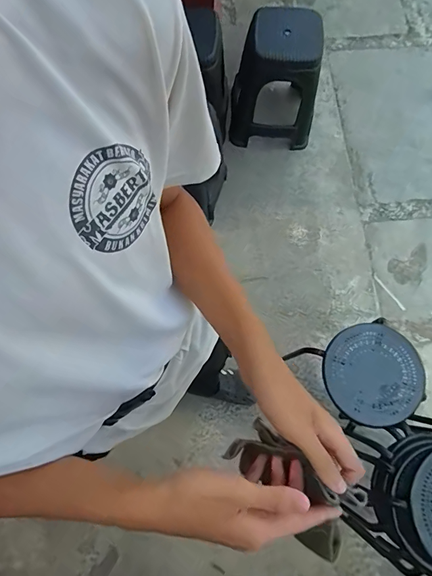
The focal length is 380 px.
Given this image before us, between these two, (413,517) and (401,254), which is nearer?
(413,517)

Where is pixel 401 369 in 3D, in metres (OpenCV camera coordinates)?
(0.534, 0.233, 1.130)

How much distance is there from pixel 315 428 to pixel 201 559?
4.277 ft

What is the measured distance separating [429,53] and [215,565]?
2.763 meters

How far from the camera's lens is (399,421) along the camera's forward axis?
1113 mm

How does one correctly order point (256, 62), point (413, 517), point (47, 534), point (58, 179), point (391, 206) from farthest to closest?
point (391, 206), point (256, 62), point (47, 534), point (413, 517), point (58, 179)

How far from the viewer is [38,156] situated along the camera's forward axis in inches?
7.76

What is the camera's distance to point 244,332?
1.283 ft

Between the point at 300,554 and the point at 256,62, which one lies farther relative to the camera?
the point at 256,62

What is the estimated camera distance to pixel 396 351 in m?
1.138

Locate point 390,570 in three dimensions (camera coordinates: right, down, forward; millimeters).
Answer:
(605, 978, 1381)

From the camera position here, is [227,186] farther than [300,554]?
Yes

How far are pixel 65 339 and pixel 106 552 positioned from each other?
56.07 inches

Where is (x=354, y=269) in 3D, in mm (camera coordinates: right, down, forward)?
(598, -81, 1680)

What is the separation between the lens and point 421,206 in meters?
1.974

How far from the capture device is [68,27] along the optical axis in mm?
186

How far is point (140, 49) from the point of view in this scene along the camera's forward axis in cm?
20.7

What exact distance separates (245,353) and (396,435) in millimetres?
905

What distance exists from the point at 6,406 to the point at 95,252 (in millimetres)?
120

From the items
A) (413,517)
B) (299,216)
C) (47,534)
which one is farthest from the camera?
(299,216)

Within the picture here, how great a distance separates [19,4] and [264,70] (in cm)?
160.5

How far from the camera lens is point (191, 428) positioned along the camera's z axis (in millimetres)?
1437

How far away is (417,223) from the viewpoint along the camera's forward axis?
6.303 ft
